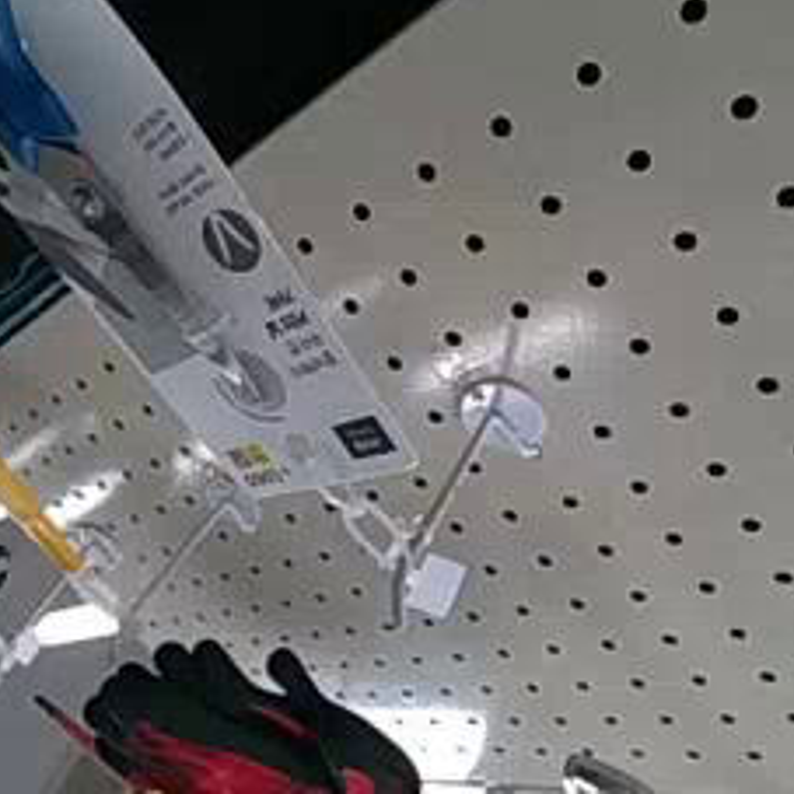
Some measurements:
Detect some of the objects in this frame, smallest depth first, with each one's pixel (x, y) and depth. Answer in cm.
metal pegboard hook: [498, 410], 28.9 cm
black and red glove: [190, 725], 32.1 cm
metal pegboard hook: [222, 498], 40.3 cm

